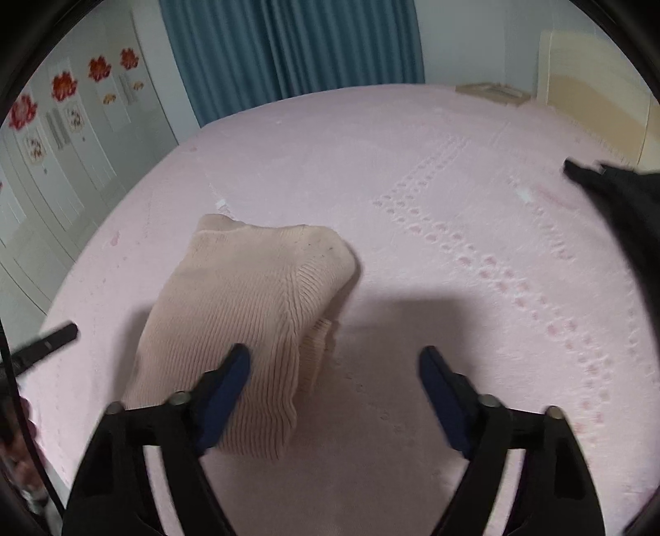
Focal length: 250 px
The photo places point (255, 377) at a depth of 159 mm.
From the lens, point (345, 376) is about 204 mm away.
By my estimate, point (427, 149) is 449 mm from the camera.
